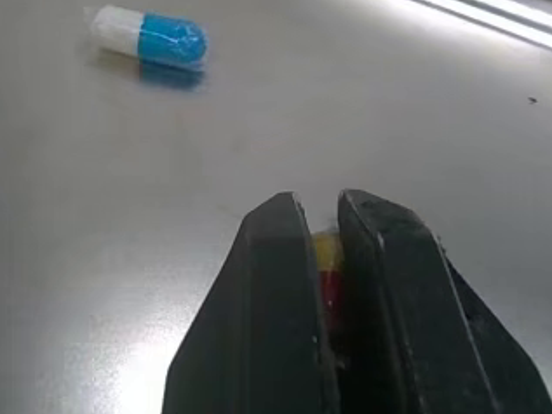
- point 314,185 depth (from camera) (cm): 10.9
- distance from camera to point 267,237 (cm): 8.4
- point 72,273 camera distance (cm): 9.7
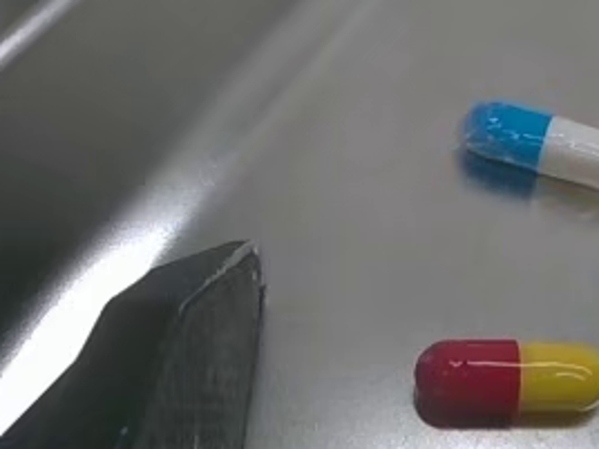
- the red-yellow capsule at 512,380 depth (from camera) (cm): 8.9
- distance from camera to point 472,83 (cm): 12.1
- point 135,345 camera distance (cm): 8.2
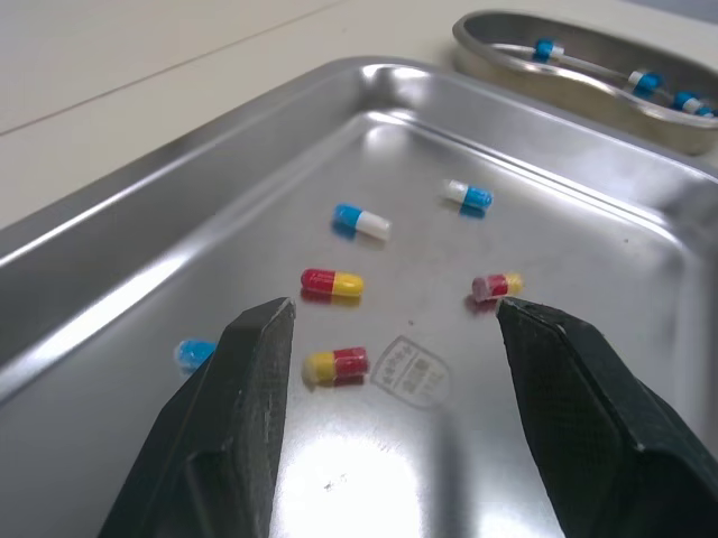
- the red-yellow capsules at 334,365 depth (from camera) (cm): 12.1
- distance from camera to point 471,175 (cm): 20.5
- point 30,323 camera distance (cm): 11.6
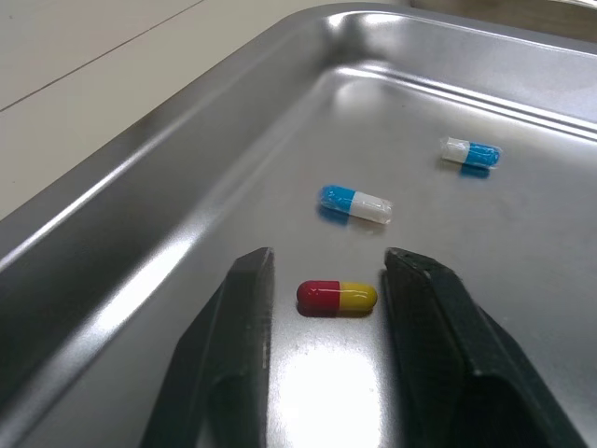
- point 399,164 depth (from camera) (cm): 13.1
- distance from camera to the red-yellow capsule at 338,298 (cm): 9.2
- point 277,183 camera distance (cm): 12.3
